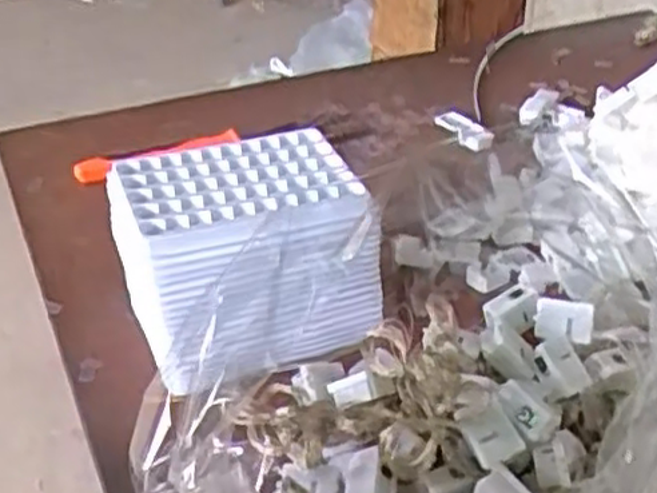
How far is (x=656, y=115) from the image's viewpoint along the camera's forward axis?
62.8 centimetres

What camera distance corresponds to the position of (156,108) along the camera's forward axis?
0.796 metres

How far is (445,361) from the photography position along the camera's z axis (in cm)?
37.2

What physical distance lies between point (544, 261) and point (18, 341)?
1.245 metres

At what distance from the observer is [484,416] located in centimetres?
37.0

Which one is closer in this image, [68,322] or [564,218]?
[68,322]

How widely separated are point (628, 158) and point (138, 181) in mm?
336

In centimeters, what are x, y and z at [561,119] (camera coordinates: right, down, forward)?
(19.8, -10.8, 74.9)

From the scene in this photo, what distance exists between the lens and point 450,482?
1.220 feet

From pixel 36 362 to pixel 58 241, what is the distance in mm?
974

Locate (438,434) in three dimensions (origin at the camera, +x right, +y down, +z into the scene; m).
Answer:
(0.046, 0.078, 0.366)

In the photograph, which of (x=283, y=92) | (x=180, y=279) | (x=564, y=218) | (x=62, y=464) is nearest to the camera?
(x=180, y=279)

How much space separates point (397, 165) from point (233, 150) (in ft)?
0.890

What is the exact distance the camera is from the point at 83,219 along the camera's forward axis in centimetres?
64.1

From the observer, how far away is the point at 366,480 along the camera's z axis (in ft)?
1.228

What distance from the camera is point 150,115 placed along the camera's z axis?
0.795 metres

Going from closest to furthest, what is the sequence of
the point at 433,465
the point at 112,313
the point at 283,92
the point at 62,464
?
the point at 433,465
the point at 112,313
the point at 283,92
the point at 62,464

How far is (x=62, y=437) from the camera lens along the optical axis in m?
1.434

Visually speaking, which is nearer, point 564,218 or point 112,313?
point 112,313

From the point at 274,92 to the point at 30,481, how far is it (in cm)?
86.5

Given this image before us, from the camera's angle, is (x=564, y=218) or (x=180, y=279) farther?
(x=564, y=218)

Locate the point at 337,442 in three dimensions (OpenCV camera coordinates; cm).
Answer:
(0.4, 9.0, 40.8)

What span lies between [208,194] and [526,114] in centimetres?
38.8
